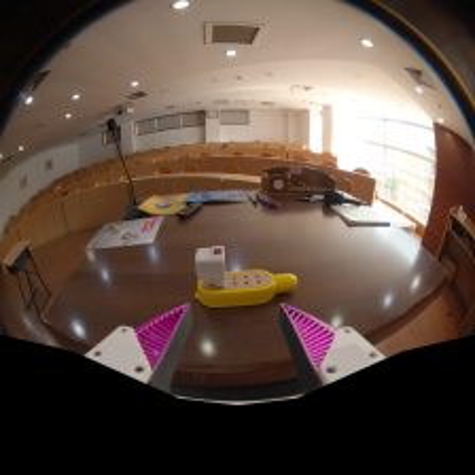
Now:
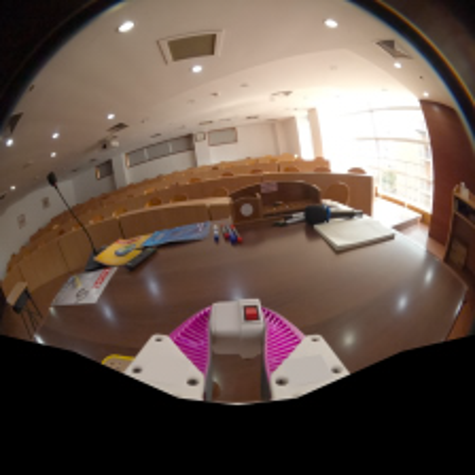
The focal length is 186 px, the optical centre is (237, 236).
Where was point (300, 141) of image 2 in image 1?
[310, 133]
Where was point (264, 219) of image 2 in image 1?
[290, 194]
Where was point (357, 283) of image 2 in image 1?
[364, 243]
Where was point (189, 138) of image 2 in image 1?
[201, 114]
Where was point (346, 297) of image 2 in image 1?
[359, 249]
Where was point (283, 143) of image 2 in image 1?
[293, 132]
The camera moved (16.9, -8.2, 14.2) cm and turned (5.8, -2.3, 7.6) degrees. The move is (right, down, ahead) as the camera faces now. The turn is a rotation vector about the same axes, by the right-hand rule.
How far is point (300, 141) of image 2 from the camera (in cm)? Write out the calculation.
Same point in image 1: (310, 133)
Lens distortion: too large to triangulate
Depth by eye ≈ 586.6 cm
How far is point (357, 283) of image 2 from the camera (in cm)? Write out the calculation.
Same point in image 1: (364, 243)
Lens distortion: too large to triangulate
Depth by eye ≈ 32.2 cm
